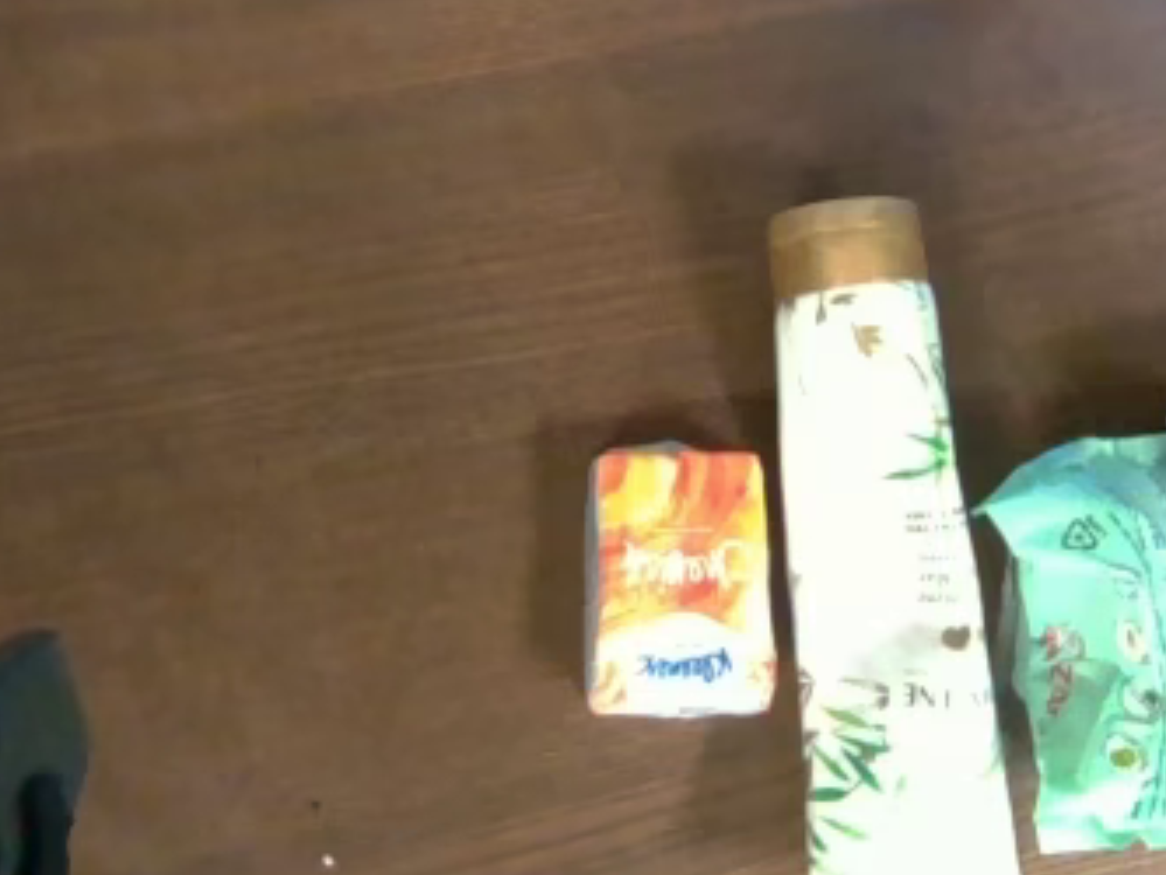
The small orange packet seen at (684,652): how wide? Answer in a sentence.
The small orange packet seen at (684,652) has a width of 0.053 meters.
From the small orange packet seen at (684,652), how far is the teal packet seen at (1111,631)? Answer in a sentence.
distance from the small orange packet seen at (684,652) to the teal packet seen at (1111,631) is roughly 0.120 meters
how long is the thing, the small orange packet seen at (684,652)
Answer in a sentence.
The longest side of the small orange packet seen at (684,652) is approximately 0.078 meters.
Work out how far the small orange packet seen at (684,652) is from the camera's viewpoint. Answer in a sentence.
The depth of the small orange packet seen at (684,652) is 0.334 meters.
